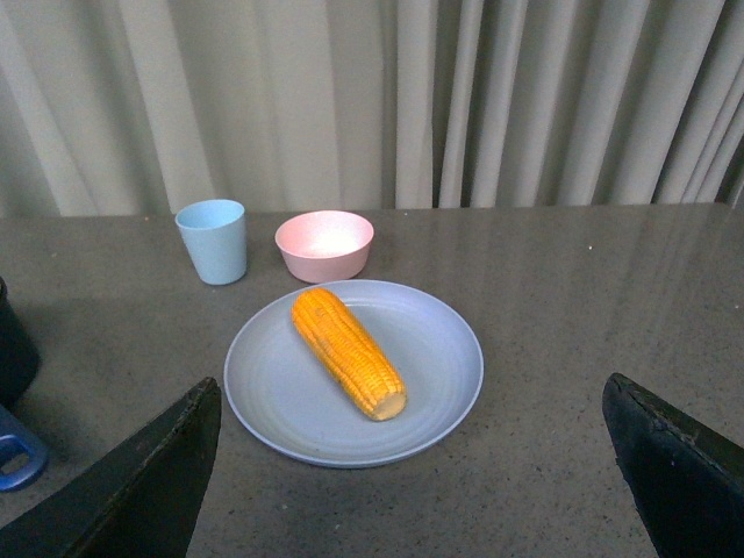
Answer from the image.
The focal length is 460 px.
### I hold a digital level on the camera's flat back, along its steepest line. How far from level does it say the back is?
57 deg

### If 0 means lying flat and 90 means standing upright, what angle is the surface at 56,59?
85 deg

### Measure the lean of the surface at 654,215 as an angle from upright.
90 deg

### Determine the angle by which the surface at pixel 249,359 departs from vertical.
52 deg

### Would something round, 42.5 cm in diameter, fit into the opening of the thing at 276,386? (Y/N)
N

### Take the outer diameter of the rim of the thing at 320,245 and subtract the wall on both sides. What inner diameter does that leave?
11.2 cm

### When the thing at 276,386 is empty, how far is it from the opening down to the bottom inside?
2.3 cm

